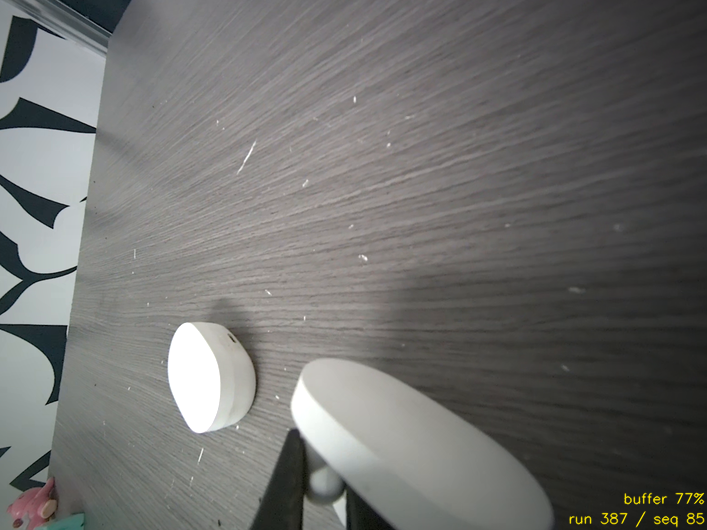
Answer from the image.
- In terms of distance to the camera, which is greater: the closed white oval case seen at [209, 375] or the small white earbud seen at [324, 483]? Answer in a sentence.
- The closed white oval case, it's more distant.
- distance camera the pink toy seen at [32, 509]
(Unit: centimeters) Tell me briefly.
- Roughly 32.8 cm from the viewpoint.
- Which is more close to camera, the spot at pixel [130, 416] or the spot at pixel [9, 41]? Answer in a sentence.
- That's the spot at pixel [130, 416].
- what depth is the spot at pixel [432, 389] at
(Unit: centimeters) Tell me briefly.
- Maybe 10.6 cm.
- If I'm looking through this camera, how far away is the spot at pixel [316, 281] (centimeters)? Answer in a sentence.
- Its depth is about 14.3 cm.
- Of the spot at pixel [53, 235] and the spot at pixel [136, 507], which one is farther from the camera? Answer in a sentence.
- The spot at pixel [53, 235], it's more distant.
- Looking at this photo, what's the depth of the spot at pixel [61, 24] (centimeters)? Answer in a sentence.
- I'd say 47.3 cm.
